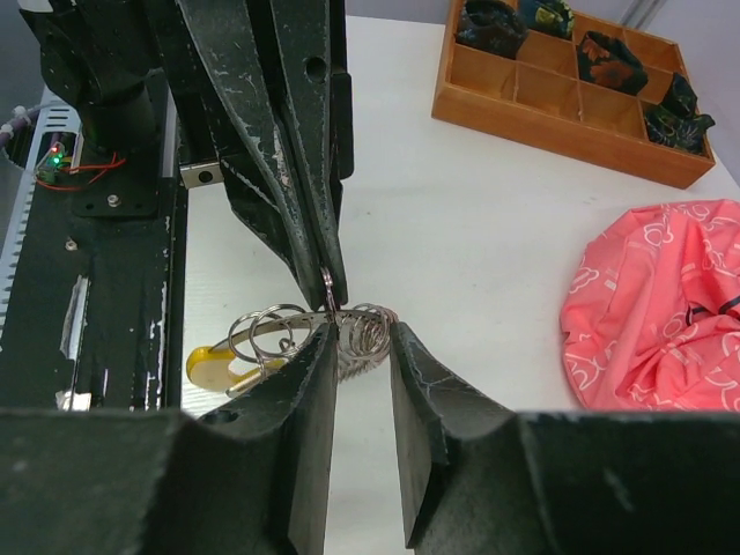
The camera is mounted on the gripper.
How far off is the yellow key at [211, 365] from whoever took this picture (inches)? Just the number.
7

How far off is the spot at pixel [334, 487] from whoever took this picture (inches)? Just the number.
13

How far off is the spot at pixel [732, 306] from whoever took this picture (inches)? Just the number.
17

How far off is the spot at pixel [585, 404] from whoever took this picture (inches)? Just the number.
15

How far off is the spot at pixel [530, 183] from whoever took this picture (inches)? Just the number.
21

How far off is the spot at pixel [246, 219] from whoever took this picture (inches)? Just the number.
8

